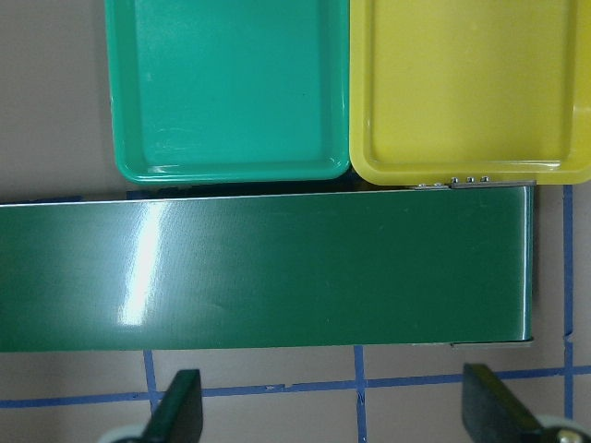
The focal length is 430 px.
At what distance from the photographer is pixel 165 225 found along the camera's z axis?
0.412 metres

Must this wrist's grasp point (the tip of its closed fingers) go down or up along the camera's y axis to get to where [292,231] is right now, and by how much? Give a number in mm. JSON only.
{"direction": "up", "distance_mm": 48}

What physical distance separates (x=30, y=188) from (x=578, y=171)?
0.594 m

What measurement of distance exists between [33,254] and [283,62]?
31.9 cm

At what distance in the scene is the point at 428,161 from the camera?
0.467 m

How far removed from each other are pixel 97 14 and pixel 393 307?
438 mm

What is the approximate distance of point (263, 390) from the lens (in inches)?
19.78

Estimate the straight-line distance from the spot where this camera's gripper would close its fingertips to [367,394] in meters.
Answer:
0.374

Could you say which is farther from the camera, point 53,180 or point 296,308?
point 53,180

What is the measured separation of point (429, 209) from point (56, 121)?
41.1 cm

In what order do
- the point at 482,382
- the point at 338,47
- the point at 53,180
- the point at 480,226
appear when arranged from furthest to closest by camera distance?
the point at 53,180 → the point at 338,47 → the point at 480,226 → the point at 482,382

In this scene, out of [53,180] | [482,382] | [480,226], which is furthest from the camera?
[53,180]

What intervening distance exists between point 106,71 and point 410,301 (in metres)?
0.402

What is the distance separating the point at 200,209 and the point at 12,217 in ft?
0.608

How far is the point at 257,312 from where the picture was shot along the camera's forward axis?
16.53 inches

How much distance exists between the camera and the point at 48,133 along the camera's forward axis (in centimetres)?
47.8

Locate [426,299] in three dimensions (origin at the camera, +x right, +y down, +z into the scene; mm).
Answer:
(123, 75, 412)

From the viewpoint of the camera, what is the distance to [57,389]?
1.675 feet

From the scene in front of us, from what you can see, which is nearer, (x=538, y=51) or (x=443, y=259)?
(x=443, y=259)

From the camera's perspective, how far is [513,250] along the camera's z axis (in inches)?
15.86

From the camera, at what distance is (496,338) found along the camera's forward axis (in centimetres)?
41.2

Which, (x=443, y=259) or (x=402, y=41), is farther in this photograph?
(x=402, y=41)

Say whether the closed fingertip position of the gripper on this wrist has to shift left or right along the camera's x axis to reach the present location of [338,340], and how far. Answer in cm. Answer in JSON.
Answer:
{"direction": "right", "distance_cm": 2.8}

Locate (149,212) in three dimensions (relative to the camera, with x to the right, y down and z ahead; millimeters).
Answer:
(-142, -9, 411)

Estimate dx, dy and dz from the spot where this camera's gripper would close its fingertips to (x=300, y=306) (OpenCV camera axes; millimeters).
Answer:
(-9, 25, 258)

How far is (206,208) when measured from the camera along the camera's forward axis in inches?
16.11

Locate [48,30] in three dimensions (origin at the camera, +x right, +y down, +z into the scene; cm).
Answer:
(-27.1, -20.8, 46.5)
